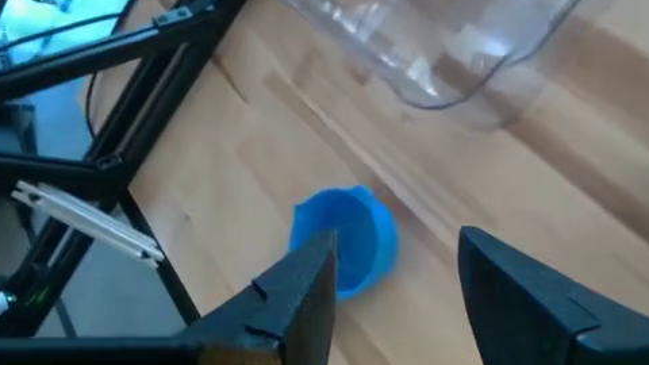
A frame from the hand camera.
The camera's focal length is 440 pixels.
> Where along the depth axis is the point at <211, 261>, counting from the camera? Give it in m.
The depth is 0.447 meters.
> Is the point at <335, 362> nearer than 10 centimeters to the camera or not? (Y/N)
N
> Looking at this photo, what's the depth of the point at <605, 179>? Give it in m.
About 0.257 meters from the camera.
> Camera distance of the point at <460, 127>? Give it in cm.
Looks like 31.4 centimeters.
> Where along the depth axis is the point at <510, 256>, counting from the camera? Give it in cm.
Approximately 8.5 centimeters.
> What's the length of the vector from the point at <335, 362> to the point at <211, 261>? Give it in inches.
6.5 inches or so.
